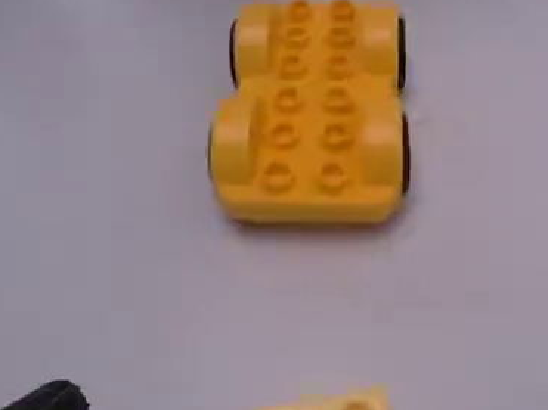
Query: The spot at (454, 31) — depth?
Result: about 23.2 cm
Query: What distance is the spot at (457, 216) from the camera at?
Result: about 17.9 cm
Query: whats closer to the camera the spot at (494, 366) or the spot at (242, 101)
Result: the spot at (494, 366)
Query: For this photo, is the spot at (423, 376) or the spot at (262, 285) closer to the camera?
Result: the spot at (423, 376)
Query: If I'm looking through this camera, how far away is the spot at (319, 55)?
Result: about 20.0 cm
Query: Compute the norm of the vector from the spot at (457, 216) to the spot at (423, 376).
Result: about 5.4 cm
